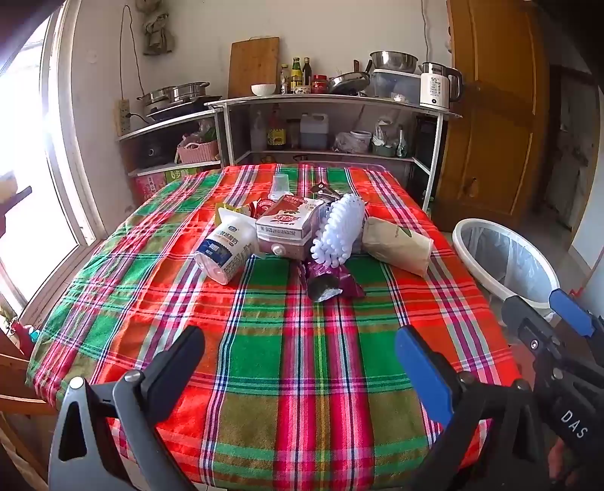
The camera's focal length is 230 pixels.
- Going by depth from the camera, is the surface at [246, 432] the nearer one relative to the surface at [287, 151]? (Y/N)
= Y
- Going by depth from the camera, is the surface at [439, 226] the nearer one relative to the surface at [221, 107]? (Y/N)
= N
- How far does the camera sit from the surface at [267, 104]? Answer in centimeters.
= 109.5
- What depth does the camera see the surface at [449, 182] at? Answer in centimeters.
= 107.0
